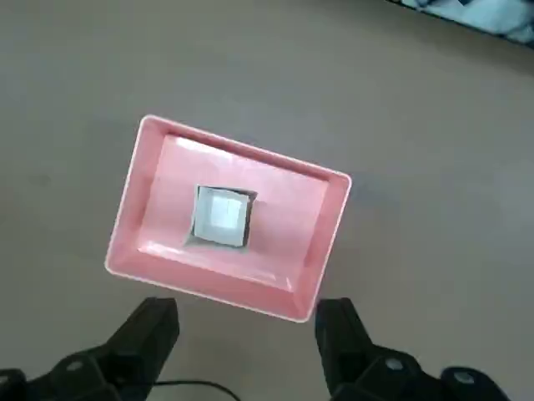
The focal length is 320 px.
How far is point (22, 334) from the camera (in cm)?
58.2
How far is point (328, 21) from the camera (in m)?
0.552
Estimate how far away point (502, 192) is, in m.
0.599
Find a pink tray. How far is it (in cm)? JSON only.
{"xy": [309, 226], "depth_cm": 58.7}
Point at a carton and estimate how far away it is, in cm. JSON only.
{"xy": [223, 215], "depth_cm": 43.6}
